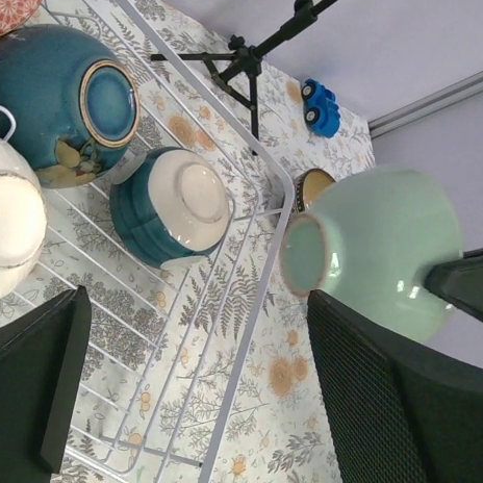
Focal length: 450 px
farther one between the pale green bowl @ (376, 230) and the dark teal bowl @ (54, 76): dark teal bowl
required jaw opening for the dark teal bowl @ (54, 76) (cm): 8.8
Euclidean the dark teal bowl @ (54, 76)–the pale green bowl @ (376, 230) (cm): 22.2
